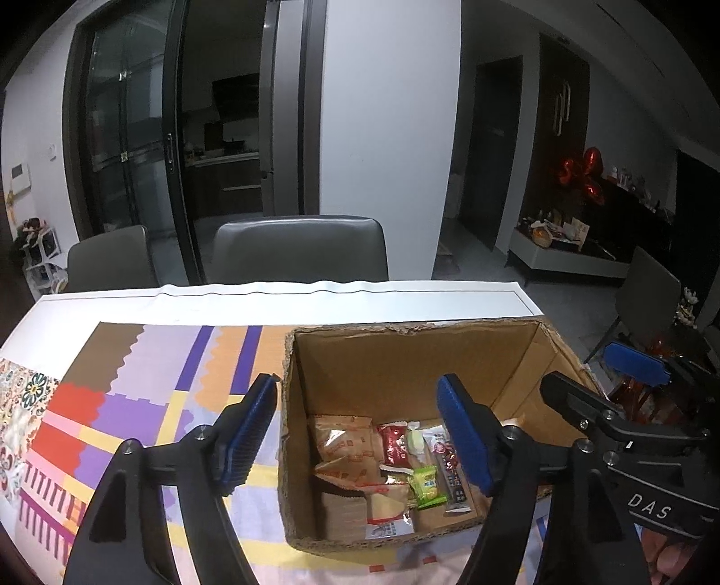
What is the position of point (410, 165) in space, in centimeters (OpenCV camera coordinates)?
(23.9, -62.4, 110.6)

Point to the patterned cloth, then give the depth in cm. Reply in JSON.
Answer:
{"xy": [135, 405], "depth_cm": 27.4}

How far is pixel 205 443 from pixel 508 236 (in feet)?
8.970

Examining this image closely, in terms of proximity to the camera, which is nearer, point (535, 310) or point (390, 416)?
point (390, 416)

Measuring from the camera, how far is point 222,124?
8.458ft

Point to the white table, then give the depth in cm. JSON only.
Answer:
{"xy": [314, 293], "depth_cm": 51.4}

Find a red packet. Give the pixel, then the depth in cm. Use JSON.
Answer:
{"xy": [396, 443], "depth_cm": 25.4}

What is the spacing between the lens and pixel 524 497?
49 mm

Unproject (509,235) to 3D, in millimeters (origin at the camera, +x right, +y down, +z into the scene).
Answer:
(1427, -659, 2252)

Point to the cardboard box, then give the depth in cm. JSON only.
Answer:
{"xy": [405, 359], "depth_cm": 22.4}

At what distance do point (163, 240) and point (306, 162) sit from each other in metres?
1.013

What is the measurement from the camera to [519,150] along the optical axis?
6.125 feet

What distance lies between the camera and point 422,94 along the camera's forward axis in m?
0.904

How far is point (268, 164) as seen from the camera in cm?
124.6

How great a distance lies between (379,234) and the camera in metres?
0.562

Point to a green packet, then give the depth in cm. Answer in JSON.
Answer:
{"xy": [428, 485], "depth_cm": 22.0}

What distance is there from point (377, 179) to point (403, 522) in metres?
1.208

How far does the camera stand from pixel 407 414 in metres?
0.278

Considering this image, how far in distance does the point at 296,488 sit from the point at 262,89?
5.047 feet

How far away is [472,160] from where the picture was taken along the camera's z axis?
276.3 cm

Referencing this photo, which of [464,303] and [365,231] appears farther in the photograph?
[365,231]

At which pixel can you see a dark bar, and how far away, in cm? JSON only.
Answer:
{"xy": [452, 471], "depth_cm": 22.9}
